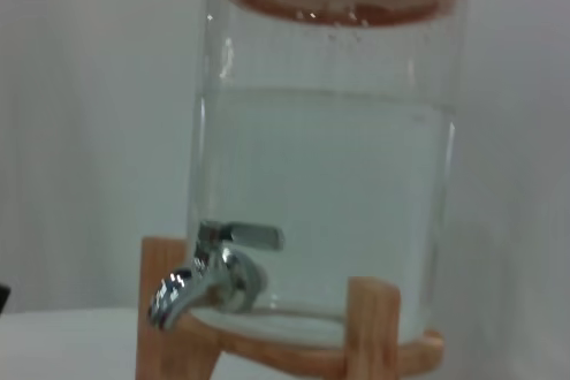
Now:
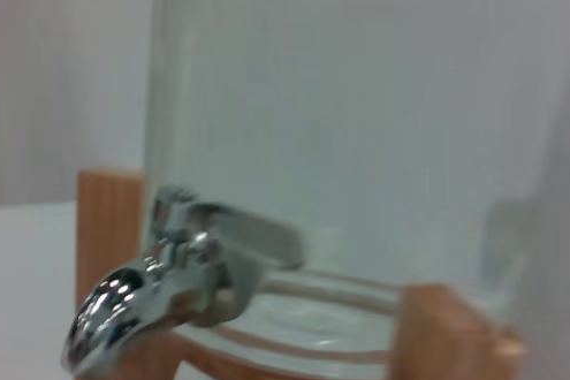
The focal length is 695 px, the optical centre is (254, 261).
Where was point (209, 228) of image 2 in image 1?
[230, 245]
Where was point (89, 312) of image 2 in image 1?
[158, 296]
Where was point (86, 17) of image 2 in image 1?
[129, 165]
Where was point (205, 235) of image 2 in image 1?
[228, 252]
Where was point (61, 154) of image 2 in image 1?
[105, 274]
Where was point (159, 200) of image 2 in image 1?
[202, 225]
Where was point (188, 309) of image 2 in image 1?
[218, 296]
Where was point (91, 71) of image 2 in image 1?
[132, 206]
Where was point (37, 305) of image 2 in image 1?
[93, 374]
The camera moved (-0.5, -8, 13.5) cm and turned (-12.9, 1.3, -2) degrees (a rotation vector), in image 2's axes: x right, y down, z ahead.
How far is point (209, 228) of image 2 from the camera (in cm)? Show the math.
In image 1: (230, 245)
Lens distortion: small
Corrected for the turn = (230, 245) rotated by (12.9, -1.3, 2) degrees = (217, 84)
Parallax in y = 84 - 228 = -144 px
Pixels from centre = 84 - 261 = -177 px
Depth = (focal length · move down - pixels from centre · move ahead) / parallax = (695 · (-8) - (-177) · 13.5) / (-144) = (-5560 - (-2389.5)) / (-144) = -3170.5 / (-144) = 22.0 cm
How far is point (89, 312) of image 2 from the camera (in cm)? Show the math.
In image 1: (158, 296)
Lens distortion: small
Corrected for the turn = (158, 296) rotated by (12.9, -1.3, 2) degrees = (142, 134)
Parallax in y = 134 - 312 = -178 px
Pixels from centre = 134 - 261 = -127 px
Depth = (focal length · move down - pixels from centre · move ahead) / parallax = (695 · (-8) - (-127) · 13.5) / (-178) = (-5560 - (-1714.5)) / (-178) = -3845.5 / (-178) = 21.6 cm
